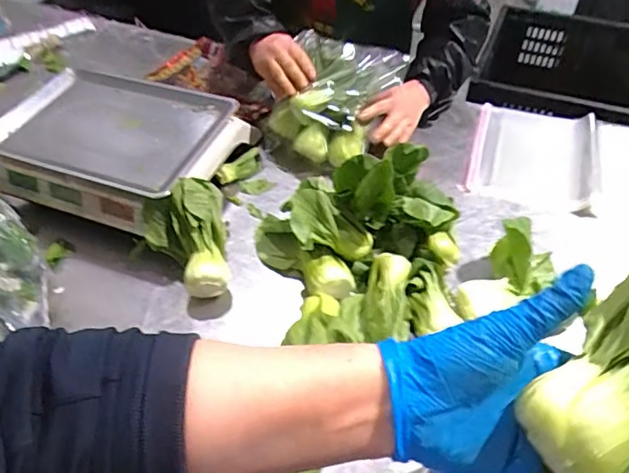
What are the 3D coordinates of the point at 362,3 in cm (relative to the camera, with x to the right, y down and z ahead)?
(8.5, -41.2, 91.2)

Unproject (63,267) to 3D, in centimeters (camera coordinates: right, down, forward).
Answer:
(-37.4, 4.7, 76.7)

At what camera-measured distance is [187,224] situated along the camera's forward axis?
2.324 feet

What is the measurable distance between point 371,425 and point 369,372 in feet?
0.093

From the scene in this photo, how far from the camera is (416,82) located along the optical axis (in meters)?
0.889

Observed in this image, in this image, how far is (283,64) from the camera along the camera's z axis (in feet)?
2.710

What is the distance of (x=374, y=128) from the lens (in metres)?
0.865

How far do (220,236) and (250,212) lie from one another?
0.333 ft

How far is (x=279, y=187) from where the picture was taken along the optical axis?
2.837 ft

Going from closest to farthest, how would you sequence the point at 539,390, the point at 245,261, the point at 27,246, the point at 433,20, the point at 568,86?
the point at 539,390, the point at 27,246, the point at 245,261, the point at 433,20, the point at 568,86

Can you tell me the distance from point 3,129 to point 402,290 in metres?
0.668

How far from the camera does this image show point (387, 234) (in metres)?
0.746

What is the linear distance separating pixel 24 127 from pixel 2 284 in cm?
29.2

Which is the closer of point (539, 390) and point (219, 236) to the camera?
point (539, 390)

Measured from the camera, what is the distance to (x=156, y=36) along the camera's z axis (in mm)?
1201

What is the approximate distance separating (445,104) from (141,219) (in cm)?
58.8

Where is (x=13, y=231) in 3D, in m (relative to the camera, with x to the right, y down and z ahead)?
(-0.390, -0.007, 0.666)

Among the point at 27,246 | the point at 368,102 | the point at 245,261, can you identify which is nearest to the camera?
the point at 27,246

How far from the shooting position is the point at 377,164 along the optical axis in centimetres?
64.7

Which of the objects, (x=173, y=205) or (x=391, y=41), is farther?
(x=391, y=41)

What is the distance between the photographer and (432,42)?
1014 mm

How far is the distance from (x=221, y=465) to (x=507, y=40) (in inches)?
50.41

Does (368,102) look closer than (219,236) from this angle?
No
